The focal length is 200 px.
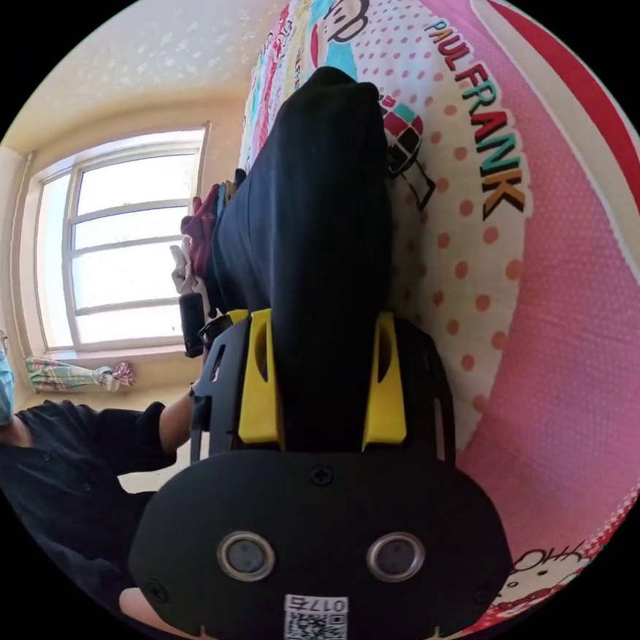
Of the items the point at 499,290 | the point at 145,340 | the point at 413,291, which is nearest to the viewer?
the point at 499,290

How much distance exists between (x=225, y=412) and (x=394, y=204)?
0.488ft

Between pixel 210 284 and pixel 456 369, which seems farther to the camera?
pixel 210 284

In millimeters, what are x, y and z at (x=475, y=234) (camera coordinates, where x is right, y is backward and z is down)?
(73, -75, -40)

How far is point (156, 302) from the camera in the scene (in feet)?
4.75

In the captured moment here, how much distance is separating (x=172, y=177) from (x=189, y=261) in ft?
4.88

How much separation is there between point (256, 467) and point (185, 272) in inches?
33.21

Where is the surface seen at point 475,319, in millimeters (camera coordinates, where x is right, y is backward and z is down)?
(74, -81, 0)

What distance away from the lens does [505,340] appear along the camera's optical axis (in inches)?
2.62

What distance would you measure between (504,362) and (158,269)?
6.748 feet

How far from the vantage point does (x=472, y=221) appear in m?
0.07

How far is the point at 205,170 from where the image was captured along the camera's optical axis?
1186mm

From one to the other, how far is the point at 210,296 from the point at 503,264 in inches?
33.65

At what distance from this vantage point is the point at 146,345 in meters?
1.43

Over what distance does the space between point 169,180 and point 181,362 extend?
1.65m

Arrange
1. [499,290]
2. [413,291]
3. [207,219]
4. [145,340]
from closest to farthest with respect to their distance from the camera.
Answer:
1. [499,290]
2. [413,291]
3. [207,219]
4. [145,340]

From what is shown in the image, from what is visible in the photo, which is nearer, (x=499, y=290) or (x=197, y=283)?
(x=499, y=290)

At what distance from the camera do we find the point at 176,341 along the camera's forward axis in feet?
5.05

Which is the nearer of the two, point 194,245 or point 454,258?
point 454,258

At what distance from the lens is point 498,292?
6.9 cm

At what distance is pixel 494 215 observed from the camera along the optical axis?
6.4cm

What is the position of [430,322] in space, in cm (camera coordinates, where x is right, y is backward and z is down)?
(6.2, -10.5, 0.2)

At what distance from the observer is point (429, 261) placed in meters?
0.10
